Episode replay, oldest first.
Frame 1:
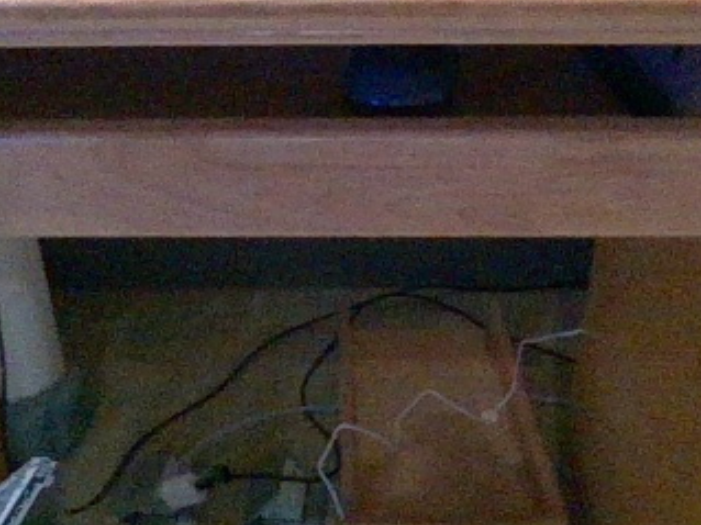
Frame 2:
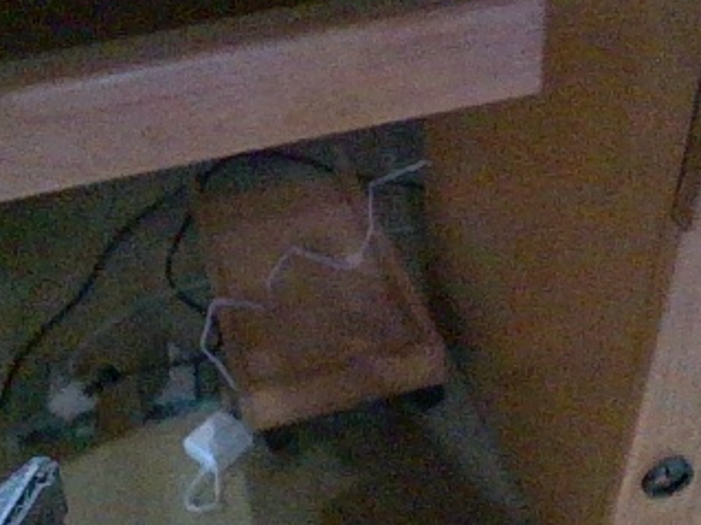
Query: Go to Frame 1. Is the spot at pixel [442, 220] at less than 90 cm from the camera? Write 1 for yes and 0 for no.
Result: 1
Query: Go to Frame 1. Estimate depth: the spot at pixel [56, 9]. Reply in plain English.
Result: Roughly 33.1 cm.
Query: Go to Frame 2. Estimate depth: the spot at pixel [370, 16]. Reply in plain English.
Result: 35.3 cm or so.
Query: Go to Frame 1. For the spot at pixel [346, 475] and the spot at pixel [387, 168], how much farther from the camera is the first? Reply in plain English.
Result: by 65.2 cm
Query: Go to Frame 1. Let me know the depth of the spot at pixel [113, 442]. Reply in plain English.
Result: Somewhere near 121.1 cm.
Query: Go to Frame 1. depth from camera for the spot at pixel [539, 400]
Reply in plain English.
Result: Approximately 119.6 cm.
